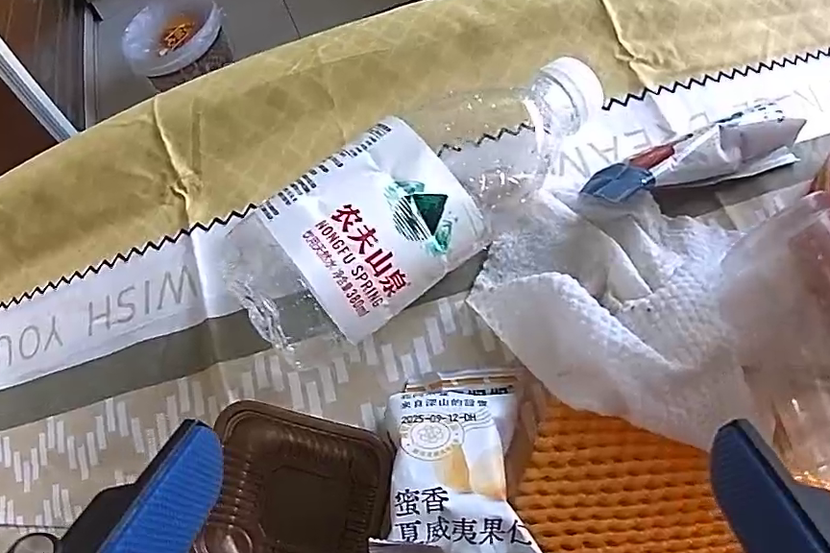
1. Is the white label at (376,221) narrower than 90 mm or not?
Yes
2. Relative position in the image: is the white paper towel at (643,360) right or left of the brown square plastic tray at (296,516)?
Right
3. The spot occupied by the brown square plastic tray at (296,516) is where the white label at (376,221) needs to end up; what move in the camera's left/right, up/down and forward/back directions gets it there? Measure in millimetres.
36 mm to the left, 116 mm down and 8 mm forward
4. with the white label as reference, is the white paper towel at (643,360) up or down in the image
Down
